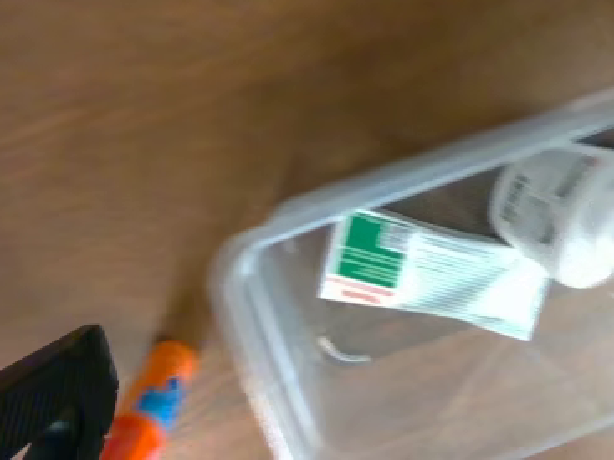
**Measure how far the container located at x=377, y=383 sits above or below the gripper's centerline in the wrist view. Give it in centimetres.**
19 down

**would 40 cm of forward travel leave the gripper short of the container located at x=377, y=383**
no

